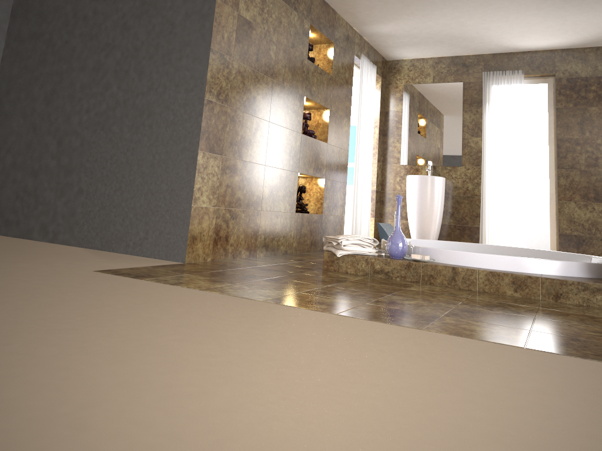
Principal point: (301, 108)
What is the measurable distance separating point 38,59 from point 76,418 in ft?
13.2

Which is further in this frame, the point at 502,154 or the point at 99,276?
the point at 502,154

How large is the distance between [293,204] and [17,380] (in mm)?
3505

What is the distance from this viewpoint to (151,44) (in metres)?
3.73

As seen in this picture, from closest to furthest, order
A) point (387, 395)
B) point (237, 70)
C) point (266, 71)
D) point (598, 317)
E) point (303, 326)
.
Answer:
point (387, 395) → point (303, 326) → point (598, 317) → point (237, 70) → point (266, 71)

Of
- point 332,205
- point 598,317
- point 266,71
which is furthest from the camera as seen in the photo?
point 332,205

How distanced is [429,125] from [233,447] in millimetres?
5996

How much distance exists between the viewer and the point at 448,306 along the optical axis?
2338mm

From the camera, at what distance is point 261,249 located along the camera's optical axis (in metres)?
4.00

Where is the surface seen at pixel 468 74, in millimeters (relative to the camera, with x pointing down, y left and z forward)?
(-439, -2127, 6461)

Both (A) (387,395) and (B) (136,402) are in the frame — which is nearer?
(B) (136,402)

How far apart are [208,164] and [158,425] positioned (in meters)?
2.58

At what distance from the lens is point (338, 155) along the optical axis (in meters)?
5.41

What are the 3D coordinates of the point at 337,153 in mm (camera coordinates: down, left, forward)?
(477, -390, 5399)

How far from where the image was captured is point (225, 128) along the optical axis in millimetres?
3610

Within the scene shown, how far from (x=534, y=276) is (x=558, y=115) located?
3.57 metres

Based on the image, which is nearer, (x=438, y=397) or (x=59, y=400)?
(x=59, y=400)

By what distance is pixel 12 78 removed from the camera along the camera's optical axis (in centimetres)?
442

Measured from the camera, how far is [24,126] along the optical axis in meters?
4.20

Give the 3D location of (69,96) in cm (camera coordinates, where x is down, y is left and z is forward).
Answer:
(-10, 184, 403)

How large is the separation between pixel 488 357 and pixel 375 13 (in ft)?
14.1

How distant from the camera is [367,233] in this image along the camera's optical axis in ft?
19.7

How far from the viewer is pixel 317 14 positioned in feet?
16.4
